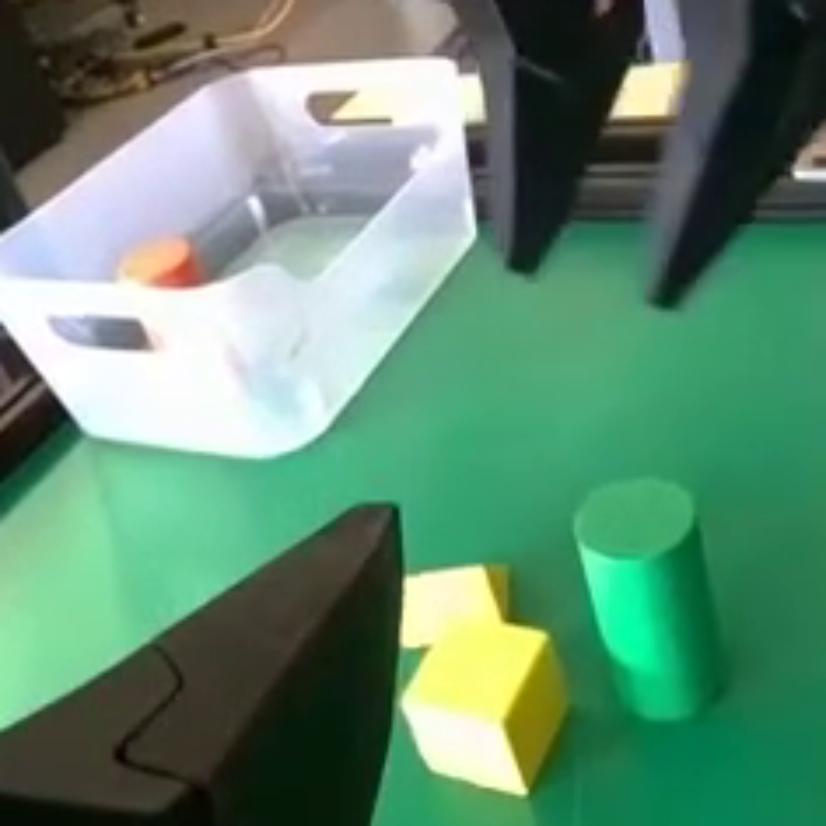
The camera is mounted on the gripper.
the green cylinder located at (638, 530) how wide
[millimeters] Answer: 28 mm
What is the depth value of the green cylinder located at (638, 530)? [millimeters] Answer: 269 mm
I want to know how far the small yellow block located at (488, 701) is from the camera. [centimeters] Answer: 27.6 cm
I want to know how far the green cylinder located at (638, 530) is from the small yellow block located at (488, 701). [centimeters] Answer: 5.6 cm
